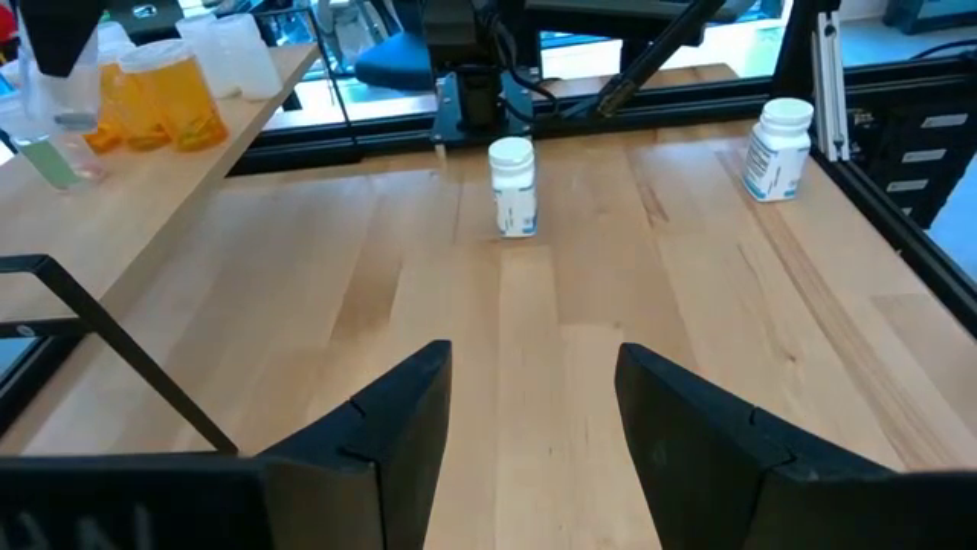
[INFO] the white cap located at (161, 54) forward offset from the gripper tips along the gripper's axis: 26.3 centimeters
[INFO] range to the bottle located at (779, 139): 43.4 centimeters
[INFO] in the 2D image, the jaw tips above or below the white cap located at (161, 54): below
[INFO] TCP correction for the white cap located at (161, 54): 23.4 centimeters left, then 8.5 centimeters up
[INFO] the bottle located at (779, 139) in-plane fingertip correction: 24.2 centimeters right, then 2.3 centimeters up
